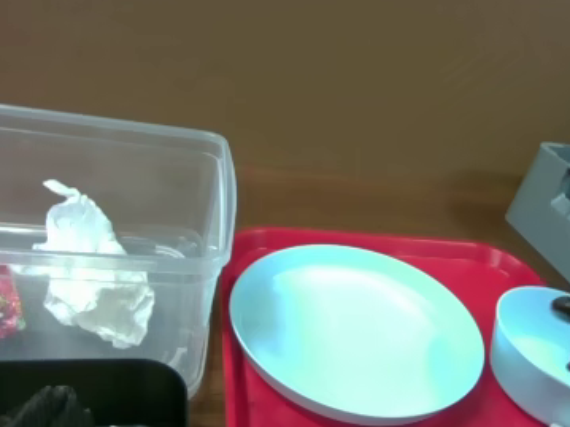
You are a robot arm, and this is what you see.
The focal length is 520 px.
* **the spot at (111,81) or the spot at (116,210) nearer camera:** The spot at (116,210)
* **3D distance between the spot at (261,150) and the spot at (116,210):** 23.2 centimeters
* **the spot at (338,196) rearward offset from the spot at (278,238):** 12.7 centimeters
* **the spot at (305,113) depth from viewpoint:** 60.9 centimeters
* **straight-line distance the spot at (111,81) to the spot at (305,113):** 21.2 centimeters
